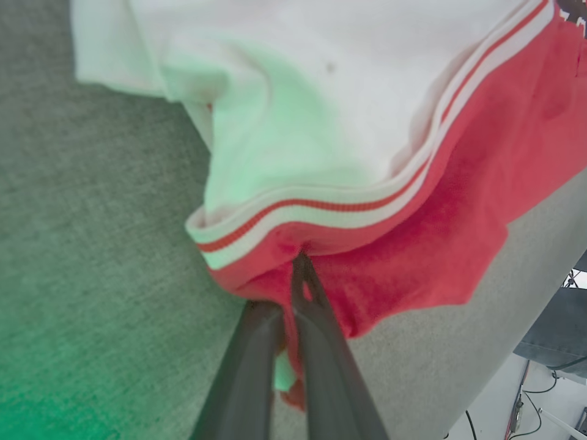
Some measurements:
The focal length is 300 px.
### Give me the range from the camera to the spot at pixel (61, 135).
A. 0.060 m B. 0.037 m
A.

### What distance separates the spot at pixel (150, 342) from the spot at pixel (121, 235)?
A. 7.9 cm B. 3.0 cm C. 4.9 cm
B.

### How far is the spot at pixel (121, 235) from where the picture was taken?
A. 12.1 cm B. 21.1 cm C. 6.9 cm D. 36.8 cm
C.

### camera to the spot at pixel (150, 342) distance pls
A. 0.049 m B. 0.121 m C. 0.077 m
C.

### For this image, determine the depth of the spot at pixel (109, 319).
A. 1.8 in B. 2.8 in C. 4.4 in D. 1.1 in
B.

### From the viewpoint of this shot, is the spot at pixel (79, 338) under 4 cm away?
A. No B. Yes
A.

